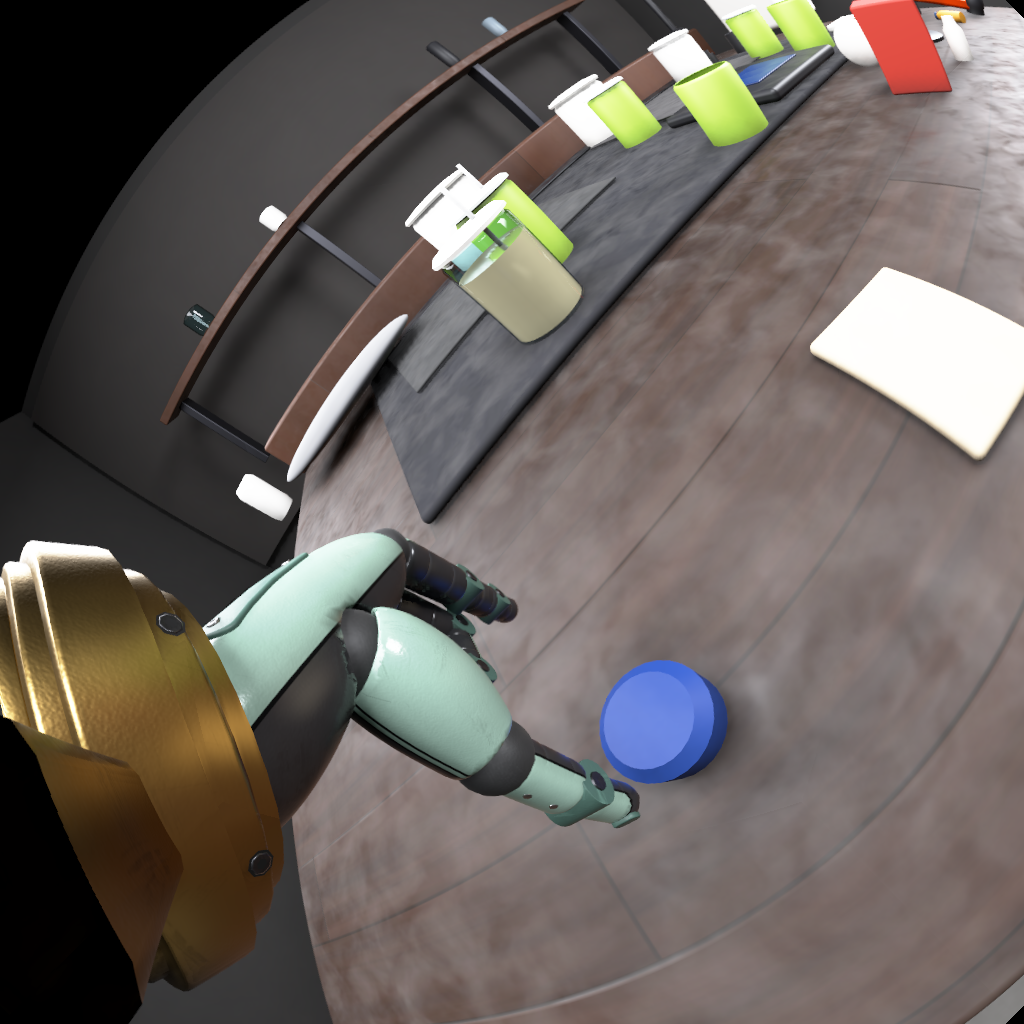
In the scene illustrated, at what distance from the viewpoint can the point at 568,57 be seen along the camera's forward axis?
5.056ft

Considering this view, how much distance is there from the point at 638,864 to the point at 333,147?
2604mm

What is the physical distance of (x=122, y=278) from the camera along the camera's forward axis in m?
1.33

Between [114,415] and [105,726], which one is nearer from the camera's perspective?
[105,726]

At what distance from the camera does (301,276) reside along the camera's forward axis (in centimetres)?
177.2

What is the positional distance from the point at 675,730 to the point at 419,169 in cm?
250.8

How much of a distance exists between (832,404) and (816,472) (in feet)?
0.14

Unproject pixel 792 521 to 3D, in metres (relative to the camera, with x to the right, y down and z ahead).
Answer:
(0.129, 0.004, 0.169)

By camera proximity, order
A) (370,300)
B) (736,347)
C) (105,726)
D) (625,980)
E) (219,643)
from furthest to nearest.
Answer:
(370,300)
(736,347)
(625,980)
(219,643)
(105,726)

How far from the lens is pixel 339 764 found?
329 millimetres

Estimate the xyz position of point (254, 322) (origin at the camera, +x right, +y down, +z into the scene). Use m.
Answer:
(-1.325, -0.975, 1.781)

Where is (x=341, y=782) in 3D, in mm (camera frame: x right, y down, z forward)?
(-154, 245, 313)

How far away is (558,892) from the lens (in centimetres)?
14.9

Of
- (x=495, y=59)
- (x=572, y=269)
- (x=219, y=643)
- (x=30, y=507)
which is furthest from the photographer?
(x=495, y=59)

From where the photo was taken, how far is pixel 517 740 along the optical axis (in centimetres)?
8.2

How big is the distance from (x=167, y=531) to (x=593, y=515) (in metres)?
2.65

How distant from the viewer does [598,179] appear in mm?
626

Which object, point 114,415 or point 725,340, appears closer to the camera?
point 725,340

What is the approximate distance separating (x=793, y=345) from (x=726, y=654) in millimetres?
185

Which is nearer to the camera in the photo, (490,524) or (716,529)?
(716,529)

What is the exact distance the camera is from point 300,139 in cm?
139.6

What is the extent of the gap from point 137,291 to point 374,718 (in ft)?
8.62

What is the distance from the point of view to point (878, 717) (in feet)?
0.34
